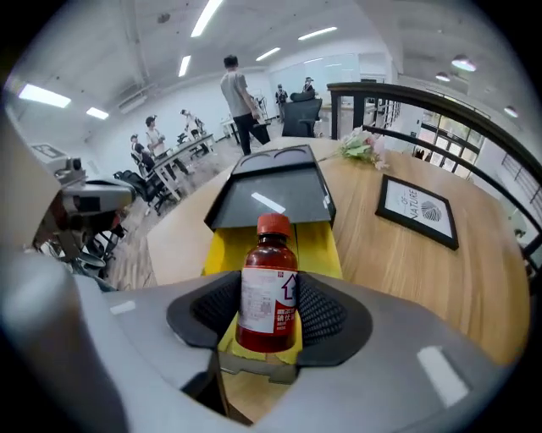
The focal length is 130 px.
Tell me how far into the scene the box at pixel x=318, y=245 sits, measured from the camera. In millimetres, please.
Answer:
Approx. 208 mm
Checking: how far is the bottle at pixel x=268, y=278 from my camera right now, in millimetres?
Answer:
Approx. 84 mm
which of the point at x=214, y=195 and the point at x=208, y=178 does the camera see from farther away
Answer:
The point at x=208, y=178
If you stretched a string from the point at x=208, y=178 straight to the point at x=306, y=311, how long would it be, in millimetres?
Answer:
Approx. 2852 mm
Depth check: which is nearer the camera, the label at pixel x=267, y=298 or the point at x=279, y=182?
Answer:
The label at pixel x=267, y=298
